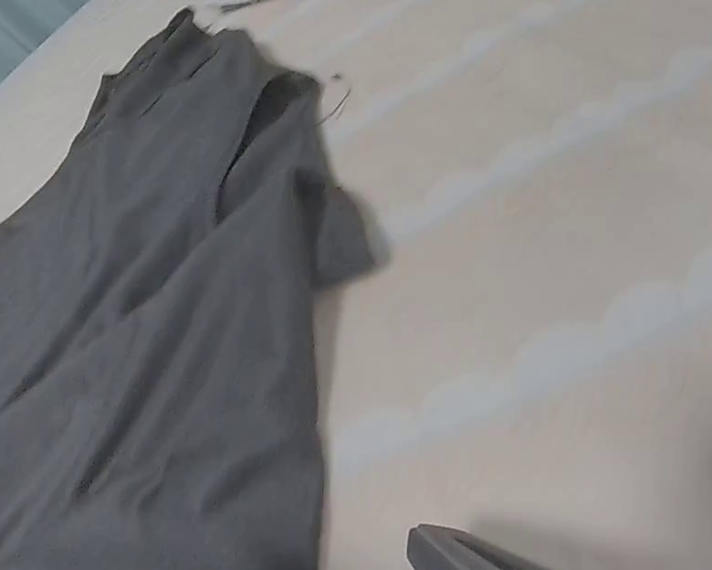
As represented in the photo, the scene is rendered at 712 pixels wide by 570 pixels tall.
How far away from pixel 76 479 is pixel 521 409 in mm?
173

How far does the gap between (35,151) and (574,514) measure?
60.5 centimetres

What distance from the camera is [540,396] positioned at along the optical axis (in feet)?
0.44

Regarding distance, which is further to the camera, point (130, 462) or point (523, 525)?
point (130, 462)

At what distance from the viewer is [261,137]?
9.63 inches

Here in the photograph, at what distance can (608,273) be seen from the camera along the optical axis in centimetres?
14.6

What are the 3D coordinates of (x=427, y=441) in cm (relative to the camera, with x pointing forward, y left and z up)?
(14.0, -2.2, -4.5)

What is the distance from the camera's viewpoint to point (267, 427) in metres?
0.16

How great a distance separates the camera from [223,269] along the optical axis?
0.21 meters

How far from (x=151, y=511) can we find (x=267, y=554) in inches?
2.06

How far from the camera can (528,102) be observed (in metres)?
0.20

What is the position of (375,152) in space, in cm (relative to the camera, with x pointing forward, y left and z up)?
(21.9, -1.1, 6.0)

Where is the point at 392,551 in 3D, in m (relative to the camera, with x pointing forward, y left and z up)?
(0.125, -0.014, -0.072)

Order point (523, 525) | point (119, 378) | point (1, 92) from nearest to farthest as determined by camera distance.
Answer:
point (523, 525) < point (119, 378) < point (1, 92)

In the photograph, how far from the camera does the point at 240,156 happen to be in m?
0.24

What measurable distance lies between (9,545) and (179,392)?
0.12 meters

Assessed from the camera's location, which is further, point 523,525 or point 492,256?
point 492,256

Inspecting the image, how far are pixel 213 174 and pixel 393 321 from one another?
0.14 metres

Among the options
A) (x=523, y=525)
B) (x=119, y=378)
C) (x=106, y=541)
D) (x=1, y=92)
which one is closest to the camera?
(x=523, y=525)

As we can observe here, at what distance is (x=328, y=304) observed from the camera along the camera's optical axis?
7.12 inches

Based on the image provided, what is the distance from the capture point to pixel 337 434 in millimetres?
150

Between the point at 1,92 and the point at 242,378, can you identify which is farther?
the point at 1,92

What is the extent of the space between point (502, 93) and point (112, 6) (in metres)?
0.87
